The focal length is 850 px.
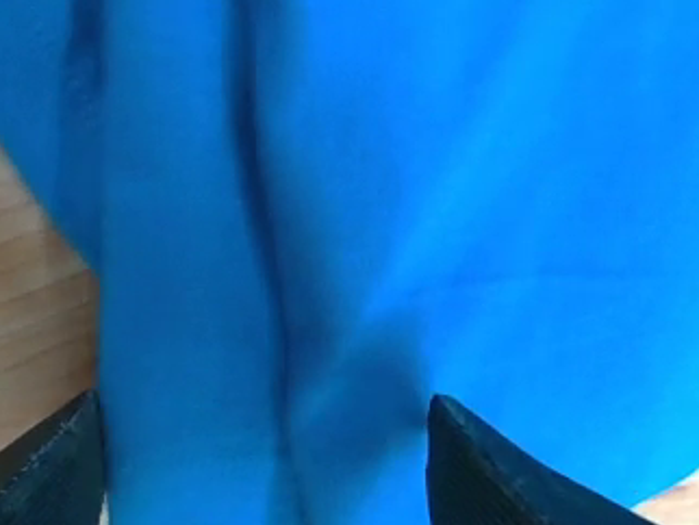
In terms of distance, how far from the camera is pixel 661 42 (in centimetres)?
17.4

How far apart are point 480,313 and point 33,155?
0.084 m

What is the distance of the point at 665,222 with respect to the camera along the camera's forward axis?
18.3 cm

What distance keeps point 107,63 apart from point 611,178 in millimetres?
102

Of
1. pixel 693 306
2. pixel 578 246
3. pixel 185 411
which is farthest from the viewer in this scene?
pixel 693 306

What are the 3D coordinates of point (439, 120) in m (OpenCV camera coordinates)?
(0.014, -0.023, 0.142)

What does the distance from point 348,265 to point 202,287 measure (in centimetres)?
2.4

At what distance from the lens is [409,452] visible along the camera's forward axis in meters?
0.158

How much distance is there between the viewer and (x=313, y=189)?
132mm

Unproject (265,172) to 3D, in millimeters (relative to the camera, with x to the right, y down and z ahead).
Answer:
(-13, -14, 131)

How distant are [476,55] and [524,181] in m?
0.027

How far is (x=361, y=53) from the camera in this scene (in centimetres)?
13.1

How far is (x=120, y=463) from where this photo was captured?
0.454 feet

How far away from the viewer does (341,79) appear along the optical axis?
0.130 meters

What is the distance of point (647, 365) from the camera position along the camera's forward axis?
7.43 inches

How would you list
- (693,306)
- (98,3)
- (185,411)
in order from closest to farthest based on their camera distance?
(98,3), (185,411), (693,306)

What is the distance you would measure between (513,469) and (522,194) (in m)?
0.065

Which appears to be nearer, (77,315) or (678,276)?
(77,315)

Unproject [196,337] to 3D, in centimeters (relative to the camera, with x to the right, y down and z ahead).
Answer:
(-2.5, 1.2, 13.7)

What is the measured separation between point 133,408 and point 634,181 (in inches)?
4.27

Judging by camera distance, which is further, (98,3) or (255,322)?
(255,322)

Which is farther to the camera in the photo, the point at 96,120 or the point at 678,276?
the point at 678,276

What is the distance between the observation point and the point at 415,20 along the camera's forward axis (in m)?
0.136
